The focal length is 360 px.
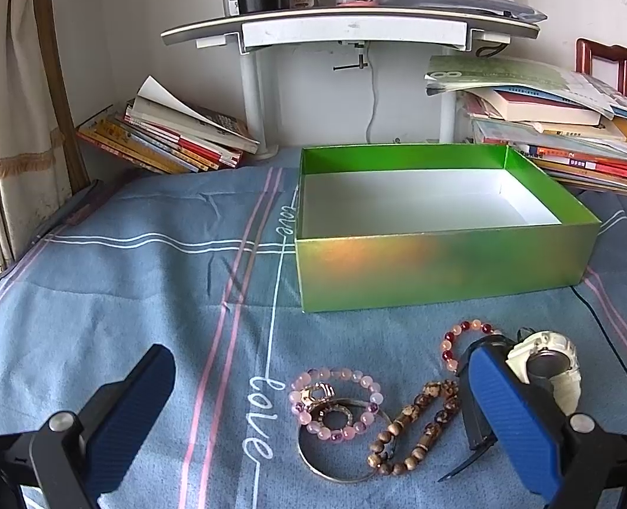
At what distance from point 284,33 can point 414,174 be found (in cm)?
23.1

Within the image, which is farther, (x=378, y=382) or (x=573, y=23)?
(x=573, y=23)

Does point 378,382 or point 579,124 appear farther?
point 579,124

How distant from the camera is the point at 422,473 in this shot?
0.18m

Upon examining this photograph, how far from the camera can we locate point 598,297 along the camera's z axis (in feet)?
0.88

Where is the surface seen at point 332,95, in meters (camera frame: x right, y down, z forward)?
(0.035, -0.298, 0.633)

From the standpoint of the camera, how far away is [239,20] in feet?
1.07

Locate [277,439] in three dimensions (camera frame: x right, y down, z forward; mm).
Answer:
(-23, 117, 206)

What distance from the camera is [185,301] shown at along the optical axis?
1.038ft

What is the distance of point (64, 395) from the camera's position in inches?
8.91

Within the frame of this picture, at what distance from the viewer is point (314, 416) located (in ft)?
0.69

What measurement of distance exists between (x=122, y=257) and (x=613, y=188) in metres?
0.72

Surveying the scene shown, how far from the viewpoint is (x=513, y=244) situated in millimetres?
258

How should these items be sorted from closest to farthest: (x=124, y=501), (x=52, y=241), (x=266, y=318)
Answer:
(x=124, y=501) < (x=266, y=318) < (x=52, y=241)

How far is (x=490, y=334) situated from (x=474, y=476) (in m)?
0.12

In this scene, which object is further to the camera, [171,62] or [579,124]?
[171,62]

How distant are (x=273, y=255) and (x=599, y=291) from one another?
0.34 meters

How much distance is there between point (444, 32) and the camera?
0.31 meters

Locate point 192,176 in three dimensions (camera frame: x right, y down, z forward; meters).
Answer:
(-0.192, -0.123, 0.541)

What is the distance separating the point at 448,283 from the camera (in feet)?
0.92

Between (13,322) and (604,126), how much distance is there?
82.6cm

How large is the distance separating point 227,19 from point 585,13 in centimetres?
72.9

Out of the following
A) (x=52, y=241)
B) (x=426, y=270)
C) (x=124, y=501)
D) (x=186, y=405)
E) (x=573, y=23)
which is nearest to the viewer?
(x=124, y=501)
